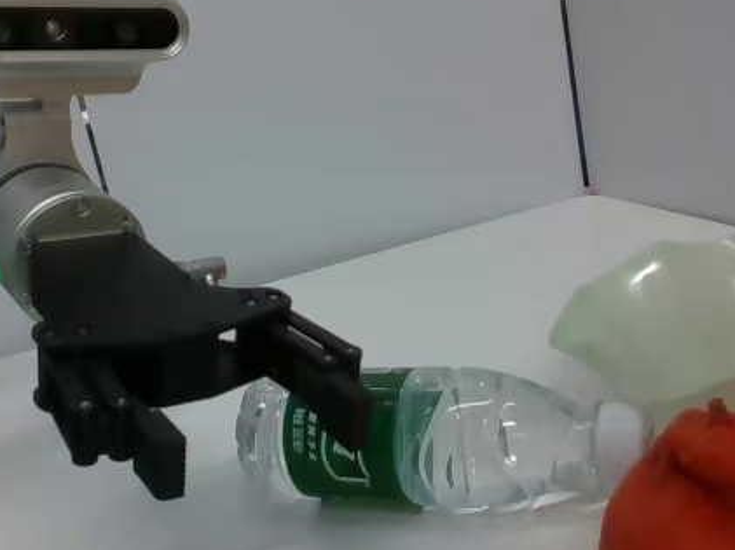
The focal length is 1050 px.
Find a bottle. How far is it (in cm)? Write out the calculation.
Location: (465, 440)
Edge pixels: (441, 506), (446, 368)
Span in the image = √((446 − 441)² + (506 − 368)²) = 138 px
Actual span ≈ 5.9 cm
Depth = focal length × actual span / span in the image = 1050 × 5.9 / 138 = 44.9 cm
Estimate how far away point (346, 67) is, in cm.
85.6
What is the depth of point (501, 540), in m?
0.429
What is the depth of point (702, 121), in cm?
75.6
